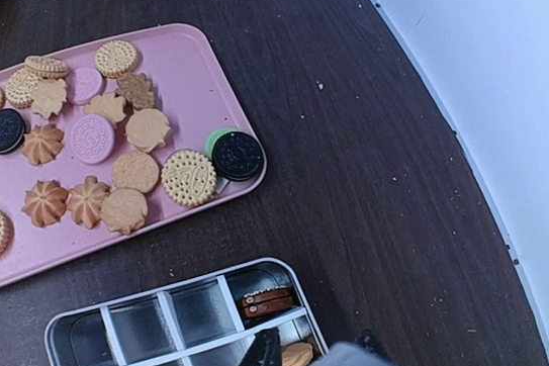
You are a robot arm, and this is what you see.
With respect to the round golden cookie at pixel (188, 175), does a leftward slide of the gripper in the camera image move it toward it or away from it?
Toward it.
If the robot grabbed at the view's centre and missed the round golden cookie at pixel (188, 175), on which side of the round golden cookie at pixel (188, 175) did that attempt land, right or left?
Right.
